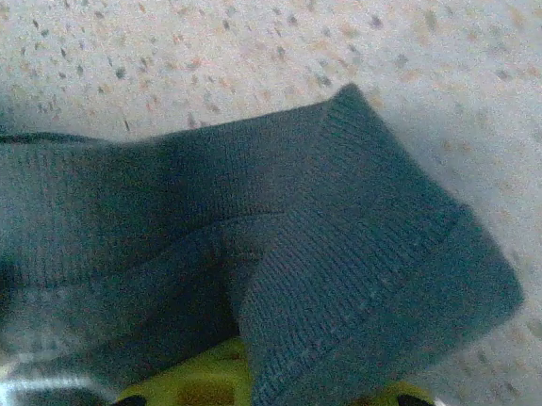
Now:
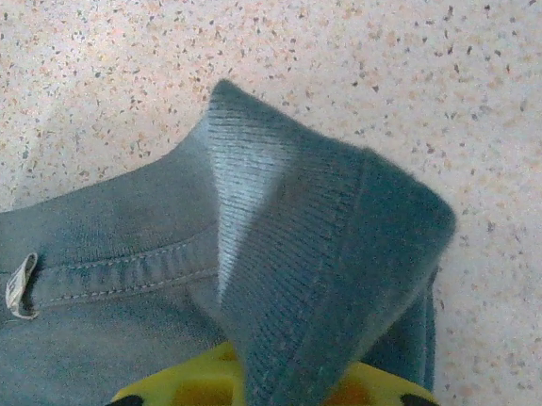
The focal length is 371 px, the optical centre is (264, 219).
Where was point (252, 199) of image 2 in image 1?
moved
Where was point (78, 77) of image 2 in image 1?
[87, 79]
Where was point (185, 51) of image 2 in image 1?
[294, 21]
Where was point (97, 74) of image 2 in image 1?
[120, 73]
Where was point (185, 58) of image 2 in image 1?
[295, 37]
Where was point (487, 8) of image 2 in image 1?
out of view
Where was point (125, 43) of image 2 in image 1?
[167, 10]
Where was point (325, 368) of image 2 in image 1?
on the gripper
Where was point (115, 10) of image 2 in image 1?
out of view
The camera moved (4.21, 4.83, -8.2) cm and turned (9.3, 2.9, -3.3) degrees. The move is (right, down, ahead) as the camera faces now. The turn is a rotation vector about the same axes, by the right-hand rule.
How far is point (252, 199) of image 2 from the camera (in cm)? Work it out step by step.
Match in image 1: it moved, so can't triangulate
Estimated depth ≈ 8.4 cm
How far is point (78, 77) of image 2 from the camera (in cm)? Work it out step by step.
Match in image 1: (87, 79)
Lens distortion: small
With the camera's turn undone = (87, 79) rotated by (-9.3, -2.9, 3.3) degrees = (79, 132)
Parallax in y = 132 - 77 = 55 px
Pixels from centre = 132 - 219 = -87 px
Depth = (focal length × move down - pixels from centre × move ahead) / parallax = (371 × 4.83 - (-87) × (-8.2)) / 55 = (1791.93 - 713.4) / 55 = 1078.53 / 55 = 19.6 cm
